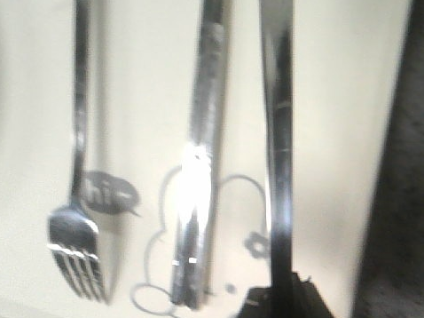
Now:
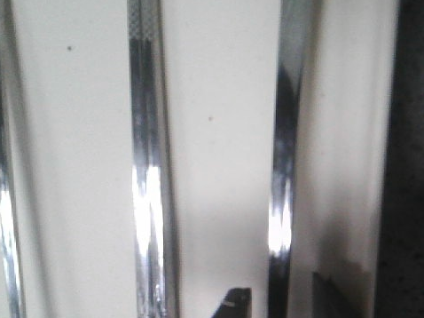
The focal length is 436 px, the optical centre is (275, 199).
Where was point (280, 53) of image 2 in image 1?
out of view
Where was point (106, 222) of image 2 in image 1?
[169, 76]
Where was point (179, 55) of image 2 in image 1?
out of view
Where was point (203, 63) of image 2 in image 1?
out of view
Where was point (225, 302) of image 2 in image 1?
on the gripper
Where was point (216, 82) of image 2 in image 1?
out of view
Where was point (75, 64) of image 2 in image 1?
out of view
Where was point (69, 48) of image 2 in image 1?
out of view
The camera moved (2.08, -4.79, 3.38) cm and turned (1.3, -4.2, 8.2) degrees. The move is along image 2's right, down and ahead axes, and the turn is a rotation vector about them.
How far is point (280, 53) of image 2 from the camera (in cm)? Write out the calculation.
Same point in image 1: out of view, so can't triangulate
Estimated depth ≈ 11.8 cm
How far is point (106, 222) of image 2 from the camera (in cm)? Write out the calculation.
Same point in image 1: (169, 76)
Lens distortion: small
Without the rotation = (169, 76) rotated by (-1.3, 4.2, -8.2) degrees = (187, 102)
Disparity in y = 102 - 222 = -120 px
Pixels from centre = 102 - 199 = -97 px
Depth = (focal length * move down - pixels from centre * move ahead) / disparity = (436 * (-4.79) - (-97) * 3.38) / (-120) = (-2088.44 - (-327.86)) / (-120) = -1760.58 / (-120) = 14.7 cm
